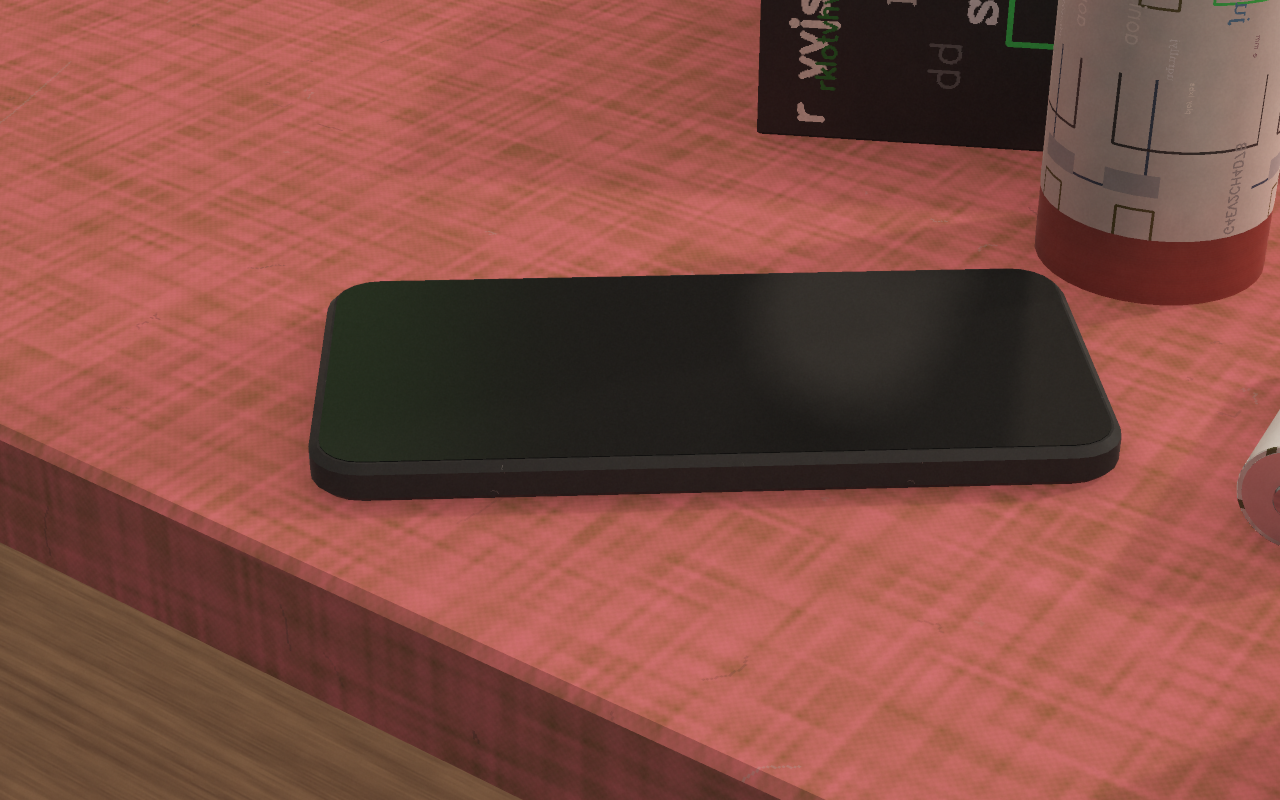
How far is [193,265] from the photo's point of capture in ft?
1.659

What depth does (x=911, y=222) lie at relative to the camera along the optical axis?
52.4 centimetres

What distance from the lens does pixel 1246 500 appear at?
0.414m

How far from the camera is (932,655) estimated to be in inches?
15.26

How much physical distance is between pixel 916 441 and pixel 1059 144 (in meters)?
0.094

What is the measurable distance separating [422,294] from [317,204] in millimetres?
65

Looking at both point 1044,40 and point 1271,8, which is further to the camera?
point 1044,40

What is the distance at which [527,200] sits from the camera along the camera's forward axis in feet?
1.749

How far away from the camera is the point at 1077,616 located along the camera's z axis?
39.7 centimetres

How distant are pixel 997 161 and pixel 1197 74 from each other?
92 mm

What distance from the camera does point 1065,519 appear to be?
422mm

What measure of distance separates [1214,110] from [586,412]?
5.61 inches

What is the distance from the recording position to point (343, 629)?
0.408 m

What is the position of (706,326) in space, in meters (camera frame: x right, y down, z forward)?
(0.013, -0.015, 0.466)

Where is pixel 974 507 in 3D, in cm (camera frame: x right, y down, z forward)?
(6.1, 2.0, 42.5)

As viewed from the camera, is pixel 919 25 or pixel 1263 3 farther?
pixel 919 25

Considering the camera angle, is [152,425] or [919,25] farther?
[919,25]
